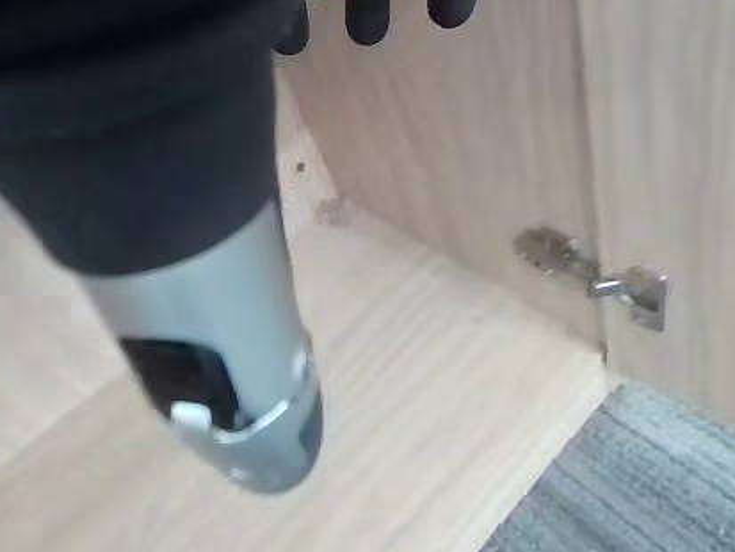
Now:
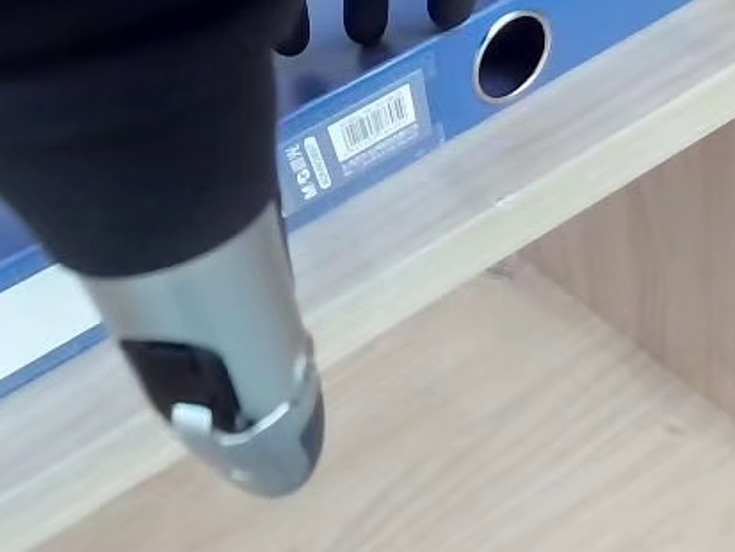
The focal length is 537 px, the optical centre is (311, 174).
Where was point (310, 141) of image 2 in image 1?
out of view
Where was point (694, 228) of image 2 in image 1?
[446, 134]
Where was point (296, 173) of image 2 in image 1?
out of view
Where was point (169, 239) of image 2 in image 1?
on the gripper
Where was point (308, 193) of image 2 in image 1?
out of view
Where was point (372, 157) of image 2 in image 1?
hidden
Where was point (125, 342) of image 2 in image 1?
on the gripper
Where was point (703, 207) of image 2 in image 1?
[446, 114]
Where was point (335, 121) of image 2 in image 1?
out of view
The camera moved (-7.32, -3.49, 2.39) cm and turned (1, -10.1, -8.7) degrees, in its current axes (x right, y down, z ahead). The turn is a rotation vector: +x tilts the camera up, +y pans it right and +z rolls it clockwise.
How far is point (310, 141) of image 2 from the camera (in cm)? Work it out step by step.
Match in image 1: out of view, so can't triangulate
Depth ~ 15.0 cm
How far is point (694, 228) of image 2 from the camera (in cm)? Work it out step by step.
Match in image 1: (446, 134)
Lens distortion: small
Without the rotation = (446, 134) rotated by (-1, 10.1, 8.7) degrees = (556, 171)
Disparity in x = 556 - 694 = -138 px
Pixels from centre = 556 - 311 = 245 px
Depth = (focal length * move right - pixels from centre * move ahead) / disparity = (537 * (-7.32) - 245 * 2.39) / (-138) = (-3930.84 - 585.55) / (-138) = -4516.39 / (-138) = 32.7 cm
